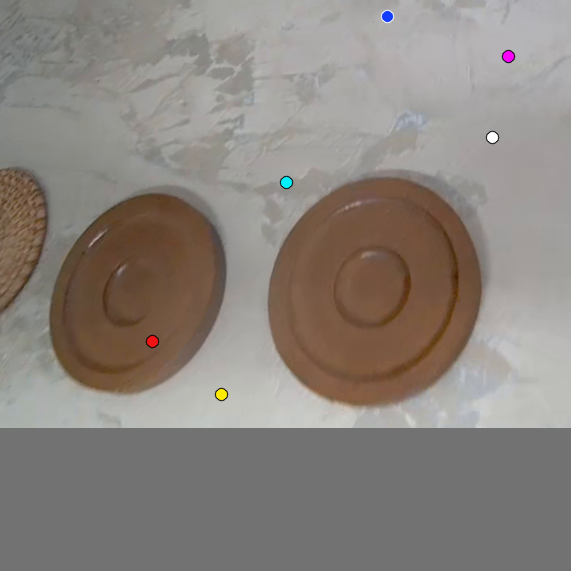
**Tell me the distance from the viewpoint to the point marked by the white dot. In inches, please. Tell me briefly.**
Around 11.5 in.

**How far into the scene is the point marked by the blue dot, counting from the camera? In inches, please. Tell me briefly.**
Roughly 14.0 in from the viewpoint.

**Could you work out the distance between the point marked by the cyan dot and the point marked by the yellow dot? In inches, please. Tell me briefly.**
Around 4.5 in, point to point.

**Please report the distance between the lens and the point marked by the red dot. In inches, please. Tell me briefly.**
Around 13.0 in.

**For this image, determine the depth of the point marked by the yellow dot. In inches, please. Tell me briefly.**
It's roughly 12.2 in from the lens.

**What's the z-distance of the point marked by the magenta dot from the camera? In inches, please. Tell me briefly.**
It's 12.1 in away.

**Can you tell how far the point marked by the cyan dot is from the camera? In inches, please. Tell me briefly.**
About 13.5 in.

